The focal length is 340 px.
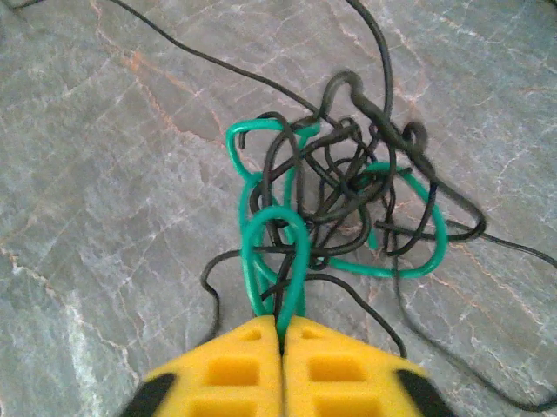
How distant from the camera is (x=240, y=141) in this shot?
13.2 centimetres

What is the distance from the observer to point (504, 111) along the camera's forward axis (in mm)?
147

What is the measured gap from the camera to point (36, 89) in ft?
0.481

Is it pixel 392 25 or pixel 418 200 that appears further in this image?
pixel 392 25

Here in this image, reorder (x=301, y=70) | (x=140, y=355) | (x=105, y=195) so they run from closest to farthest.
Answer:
(x=140, y=355) < (x=105, y=195) < (x=301, y=70)

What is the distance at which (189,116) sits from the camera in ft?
0.468

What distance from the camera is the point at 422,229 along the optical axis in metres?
0.118

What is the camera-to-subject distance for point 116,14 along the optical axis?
6.44 inches

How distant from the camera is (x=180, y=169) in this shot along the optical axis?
13.4 centimetres

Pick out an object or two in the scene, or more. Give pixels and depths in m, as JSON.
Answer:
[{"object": "grey marbled table", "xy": [104, 174], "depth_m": 0.132}]

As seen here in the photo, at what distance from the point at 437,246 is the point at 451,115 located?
0.065 m

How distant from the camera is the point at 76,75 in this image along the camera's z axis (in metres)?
0.150

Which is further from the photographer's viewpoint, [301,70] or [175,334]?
[301,70]

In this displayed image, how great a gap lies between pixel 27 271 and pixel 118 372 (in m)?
0.049

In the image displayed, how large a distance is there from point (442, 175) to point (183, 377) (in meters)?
0.118

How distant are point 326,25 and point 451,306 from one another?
0.135 metres

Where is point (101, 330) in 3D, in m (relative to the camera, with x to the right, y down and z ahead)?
(-0.060, 0.041, 0.111)

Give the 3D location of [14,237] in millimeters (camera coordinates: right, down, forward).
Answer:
(-97, 12, 123)
